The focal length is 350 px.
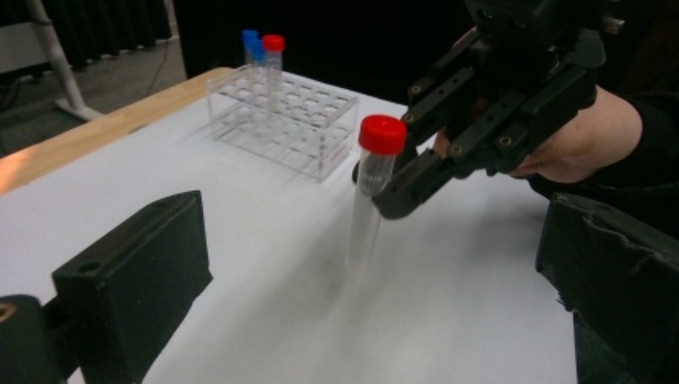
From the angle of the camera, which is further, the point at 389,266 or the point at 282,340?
the point at 389,266

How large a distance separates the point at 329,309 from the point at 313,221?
9.6 centimetres

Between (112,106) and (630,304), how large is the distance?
2061 millimetres

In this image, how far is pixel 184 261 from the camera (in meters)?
0.078

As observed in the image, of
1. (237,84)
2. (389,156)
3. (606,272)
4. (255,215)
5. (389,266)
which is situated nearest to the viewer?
(606,272)

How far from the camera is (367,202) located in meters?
0.185

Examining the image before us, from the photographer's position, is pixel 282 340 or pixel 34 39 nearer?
pixel 282 340

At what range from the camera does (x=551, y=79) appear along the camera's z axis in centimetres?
16.8

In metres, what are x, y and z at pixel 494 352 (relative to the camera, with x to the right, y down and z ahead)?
(0.112, 0.117, 0.252)

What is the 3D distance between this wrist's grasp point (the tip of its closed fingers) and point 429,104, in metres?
0.111

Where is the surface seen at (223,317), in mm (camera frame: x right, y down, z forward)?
(-85, 91, 254)

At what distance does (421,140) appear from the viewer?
0.207 m

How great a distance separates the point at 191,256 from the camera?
0.266ft

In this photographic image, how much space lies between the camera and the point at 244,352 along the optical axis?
0.773ft

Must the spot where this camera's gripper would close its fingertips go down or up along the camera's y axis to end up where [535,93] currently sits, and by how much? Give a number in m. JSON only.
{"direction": "up", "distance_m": 0.056}

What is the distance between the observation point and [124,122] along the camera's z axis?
48.0 centimetres

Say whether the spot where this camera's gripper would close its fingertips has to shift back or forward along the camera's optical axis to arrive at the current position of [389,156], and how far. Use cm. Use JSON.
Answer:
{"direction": "forward", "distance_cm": 4.8}

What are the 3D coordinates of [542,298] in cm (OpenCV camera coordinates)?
(17.1, 9.0, 29.3)

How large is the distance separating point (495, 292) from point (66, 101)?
6.545 feet

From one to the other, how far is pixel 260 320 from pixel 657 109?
1.002 feet

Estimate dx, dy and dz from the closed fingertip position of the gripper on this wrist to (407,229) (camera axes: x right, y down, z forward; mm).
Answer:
(57, 29, 228)

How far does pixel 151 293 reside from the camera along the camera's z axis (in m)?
0.067

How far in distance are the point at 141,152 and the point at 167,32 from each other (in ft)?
7.992

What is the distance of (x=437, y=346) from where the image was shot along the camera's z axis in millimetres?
252

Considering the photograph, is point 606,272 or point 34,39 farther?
point 34,39

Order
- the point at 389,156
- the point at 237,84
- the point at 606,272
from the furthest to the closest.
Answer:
the point at 237,84 → the point at 389,156 → the point at 606,272

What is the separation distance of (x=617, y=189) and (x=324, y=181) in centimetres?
25.9
